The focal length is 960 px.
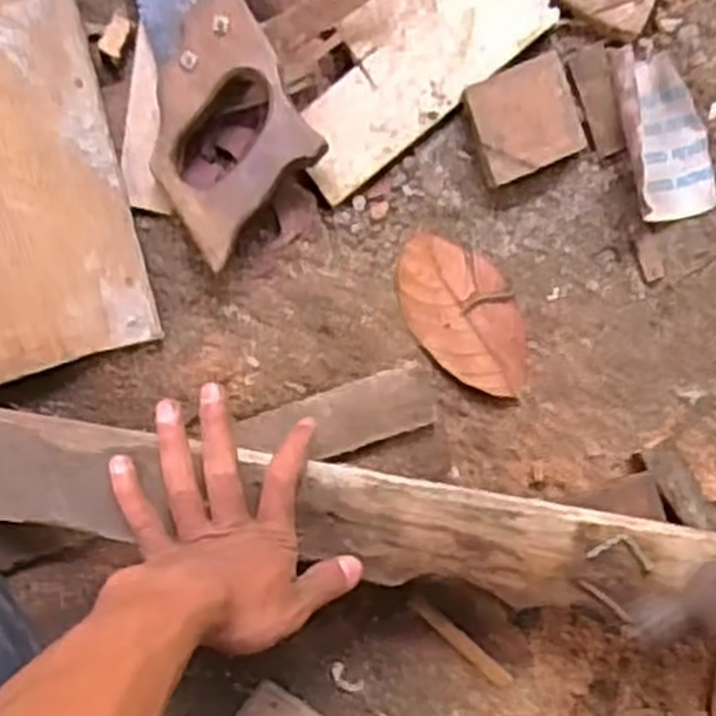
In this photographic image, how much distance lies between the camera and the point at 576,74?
64.7 cm

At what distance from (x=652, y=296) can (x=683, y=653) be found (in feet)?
0.77

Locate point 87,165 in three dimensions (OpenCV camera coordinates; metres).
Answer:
(-0.165, -0.111, 0.609)

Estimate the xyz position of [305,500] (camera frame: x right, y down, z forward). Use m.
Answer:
(-0.030, 0.082, 0.531)

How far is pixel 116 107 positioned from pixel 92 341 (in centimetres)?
14.1

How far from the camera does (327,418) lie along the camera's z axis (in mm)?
569

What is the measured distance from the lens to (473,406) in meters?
0.63

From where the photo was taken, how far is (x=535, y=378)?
0.63 m

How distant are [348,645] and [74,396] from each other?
245mm

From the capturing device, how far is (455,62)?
0.64 meters

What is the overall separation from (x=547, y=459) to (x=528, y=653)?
13.0 centimetres

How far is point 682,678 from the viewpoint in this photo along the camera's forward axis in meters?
0.62

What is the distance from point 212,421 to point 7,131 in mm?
230

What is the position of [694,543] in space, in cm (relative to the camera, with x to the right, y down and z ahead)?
(19.0, 10.8, 54.3)

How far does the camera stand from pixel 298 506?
0.53 metres

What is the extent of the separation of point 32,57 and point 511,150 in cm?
29.5

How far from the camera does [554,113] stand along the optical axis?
0.64 metres

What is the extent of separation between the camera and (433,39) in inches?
25.15
